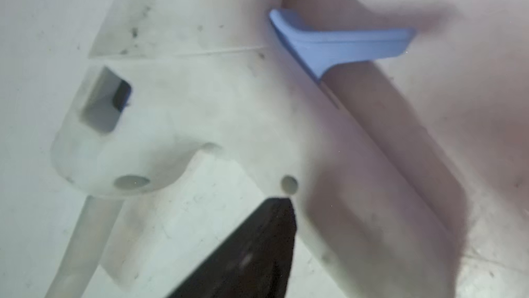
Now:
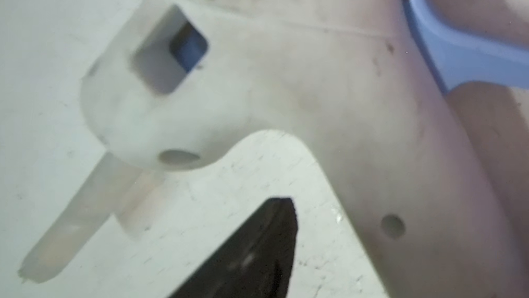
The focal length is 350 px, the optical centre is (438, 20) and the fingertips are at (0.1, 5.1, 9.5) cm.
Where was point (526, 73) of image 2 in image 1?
[363, 47]
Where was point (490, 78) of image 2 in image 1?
[344, 58]
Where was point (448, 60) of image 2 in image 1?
[310, 54]
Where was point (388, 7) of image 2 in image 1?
[256, 28]
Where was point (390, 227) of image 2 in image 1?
[287, 186]
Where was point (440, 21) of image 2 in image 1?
[295, 28]
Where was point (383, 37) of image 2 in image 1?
[254, 49]
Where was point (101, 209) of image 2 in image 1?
[89, 255]
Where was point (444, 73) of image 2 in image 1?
[311, 65]
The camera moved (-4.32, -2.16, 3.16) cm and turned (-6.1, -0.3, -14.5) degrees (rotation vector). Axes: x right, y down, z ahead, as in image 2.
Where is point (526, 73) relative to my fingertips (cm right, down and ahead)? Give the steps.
Same point in image 1: (363, 47)
Lens distortion: small
Without the rotation = (363, 47) rotated by (6.1, 0.3, 14.5) degrees = (365, -9)
Parallax in x = 365 − 526 = -161 px
Pixels from centre = 365 − 438 = -73 px
Depth = (focal length × move right − pixels from centre × move ahead) / parallax = (350 × (-4.32) − (-73) × 3.16) / (-161) = (-1512 − (-230.68)) / (-161) = -1281.32 / (-161) = 8.0 cm
Right of the camera = (x − centre x) × depth / focal length = (526 − 438) × 8.0 / 350 = 2.0 cm
Down from the camera = (y − centre y) × depth / focal length = (73 − 20) × 8.0 / 350 = 1.2 cm
Offset = (right, down, depth) − fingertips = (2.0, 1.2, 8.0) − (0.1, 5.1, 9.5) = (1.9, -3.9, -1.5) cm
Would the fingertips close on that exact spot? no
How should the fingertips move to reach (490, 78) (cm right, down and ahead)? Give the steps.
Same point in image 1: (344, 58)
Lens distortion: small
Without the rotation = (344, 58) rotated by (6.1, 0.3, 14.5) degrees = (344, -3)
Parallax in x = 344 − 490 = -146 px
Pixels from centre = 344 − 438 = -94 px
Depth = (focal length × move right − pixels from centre × move ahead) / parallax = (350 × (-4.32) − (-94) × 3.16) / (-146) = (-1512 − (-297.04)) / (-146) = -1214.96 / (-146) = 8.3 cm
Right of the camera = (x − centre x) × depth / focal length = (490 − 438) × 8.3 / 350 = 1.2 cm
Down from the camera = (y − centre y) × depth / focal length = (78 − 20) × 8.3 / 350 = 1.4 cm
Offset = (right, down, depth) − fingertips = (1.2, 1.4, 8.3) − (0.1, 5.1, 9.5) = (1.1, -3.7, -1.2) cm
Would the fingertips close on that exact spot? no
